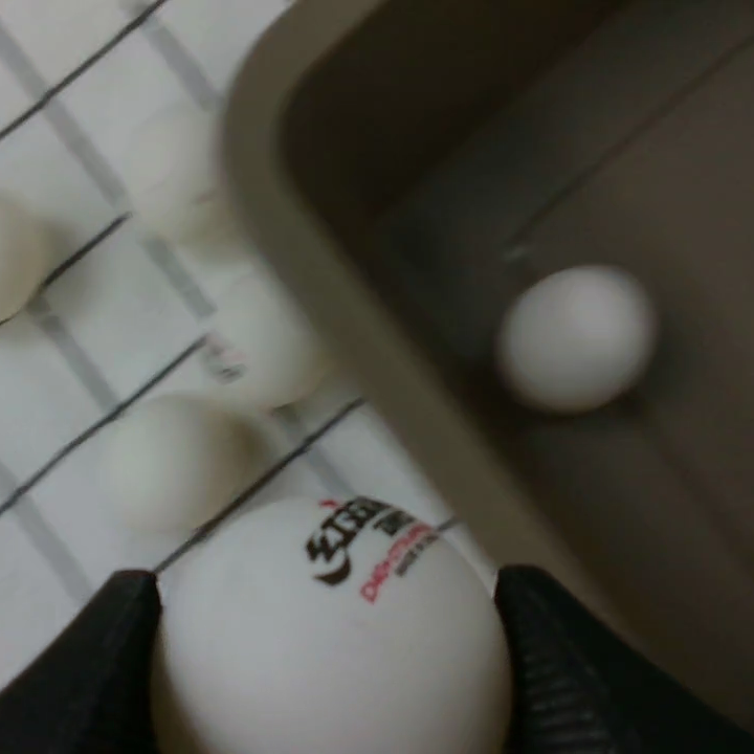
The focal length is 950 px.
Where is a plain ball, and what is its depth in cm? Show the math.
Location: (578, 328)
Edges: (509, 384), (646, 293)
Apparent span = √((646 - 509)² + (384 - 293)²) = 164 px
Real span ≈ 4.4 cm
Depth = focal length · real span / apparent span = 950 · 4.4 / 164 = 25.5 cm
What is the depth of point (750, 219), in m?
0.288
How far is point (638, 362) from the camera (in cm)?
26.4
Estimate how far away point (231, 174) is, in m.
0.208
